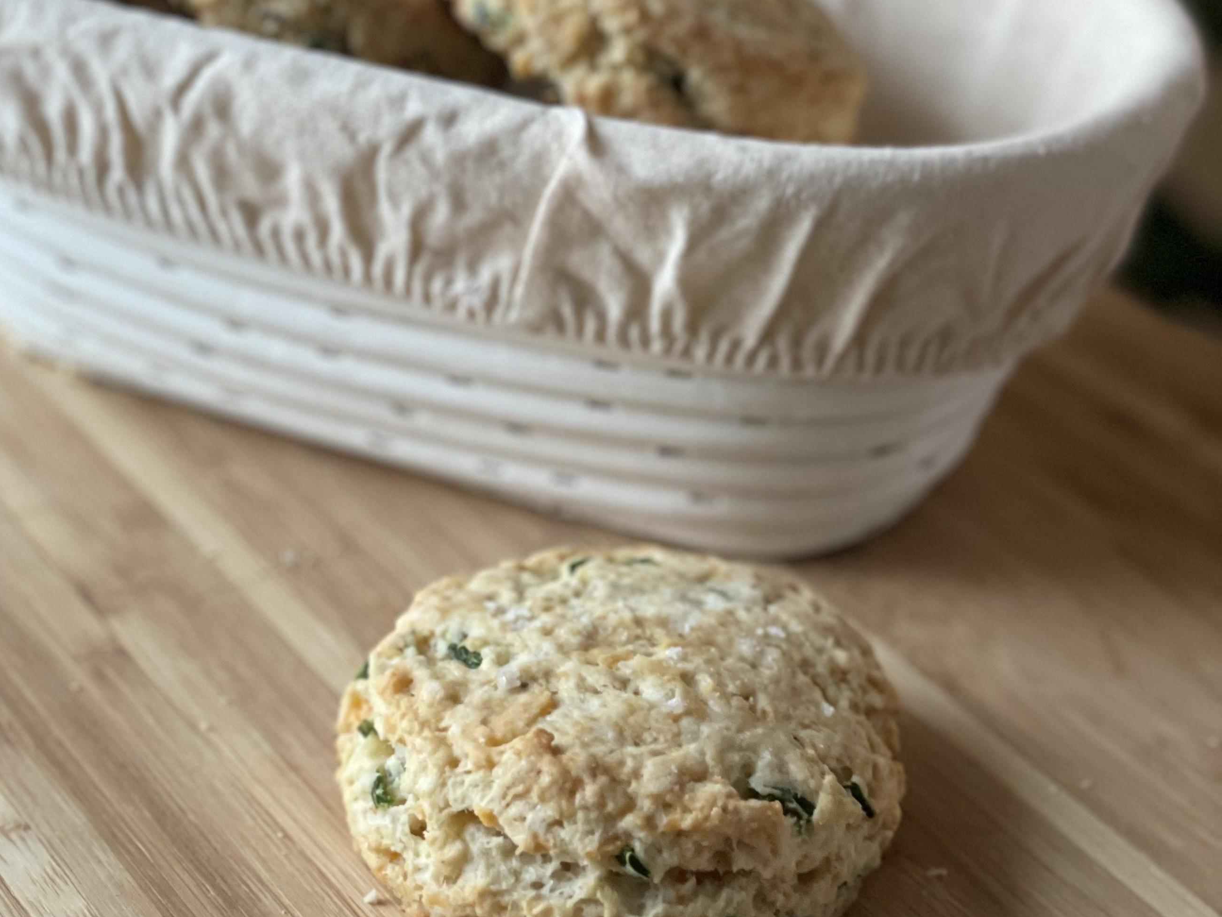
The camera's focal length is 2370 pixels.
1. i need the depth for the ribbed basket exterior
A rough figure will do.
Approximately 0.39 m.
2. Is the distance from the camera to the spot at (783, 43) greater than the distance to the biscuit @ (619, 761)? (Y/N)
Y.
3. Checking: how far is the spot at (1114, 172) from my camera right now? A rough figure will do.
Approximately 0.37 m.
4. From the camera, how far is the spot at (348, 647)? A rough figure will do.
Approximately 0.38 m.
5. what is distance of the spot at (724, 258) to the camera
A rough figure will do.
Approximately 0.36 m.
